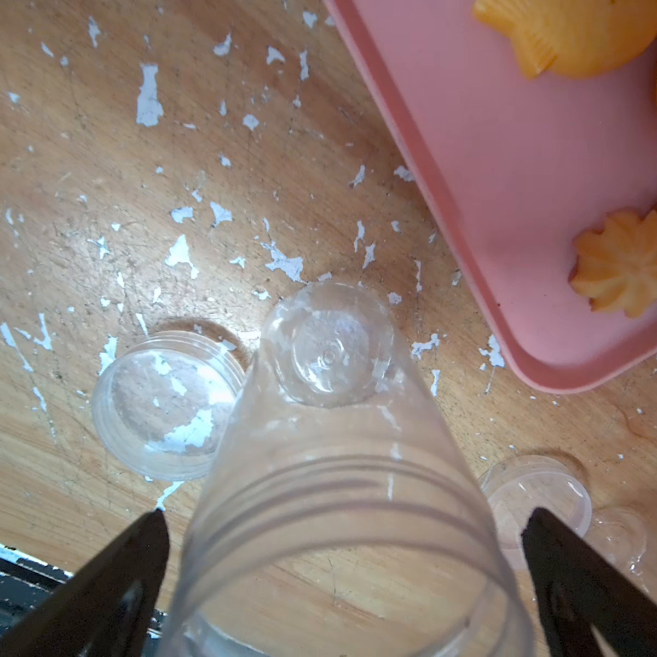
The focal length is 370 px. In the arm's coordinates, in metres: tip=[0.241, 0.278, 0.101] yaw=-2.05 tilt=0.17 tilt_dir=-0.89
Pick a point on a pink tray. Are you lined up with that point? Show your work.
Pink tray: pixel (528, 156)
Going straight down, the gripper lands at: (337, 376)
Offset right in the image ≈ 0.076 m
Offset up in the image ≈ 0.092 m
Image right, in the arm's axes = (cos(yaw), sin(yaw)) = (cos(-2.05), sin(-2.05)) = (-0.461, -0.887)
Image up, in the arm's axes = (-sin(yaw), cos(yaw)) = (0.887, -0.461)
Move = offset right × image right + offset up × image up = 0.076 × (-0.461, -0.887) + 0.092 × (0.887, -0.461) = (0.047, -0.110) m
Target = tip + move = (0.241, 0.278) + (0.047, -0.110) = (0.288, 0.168) m
Length of the move = √(0.047² + (-0.110)²) = 0.120 m
Lined up (within 0.02 m)? 0.120 ≥ 0.02, so no
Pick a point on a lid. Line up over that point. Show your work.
Lid: pixel (166, 393)
Going straight down, the gripper lands at: (337, 376)
Offset right in the image ≈ -0.082 m
Offset up in the image ≈ -0.008 m
Image right, in the arm's axes = (cos(yaw), sin(yaw)) = (cos(-2.05), sin(-2.05)) = (-0.461, -0.887)
Image up, in the arm's axes = (-sin(yaw), cos(yaw)) = (0.887, -0.461)
Move = offset right × image right + offset up × image up = -0.082 × (-0.461, -0.887) + (-0.008) × (0.887, -0.461) = (0.031, 0.076) m
Target = tip + move = (0.241, 0.278) + (0.031, 0.076) = (0.272, 0.354) m
Length of the move = √(0.031² + 0.076²) = 0.082 m
Lined up before the move (within 0.02 m)? 0.082 ≥ 0.02, so no
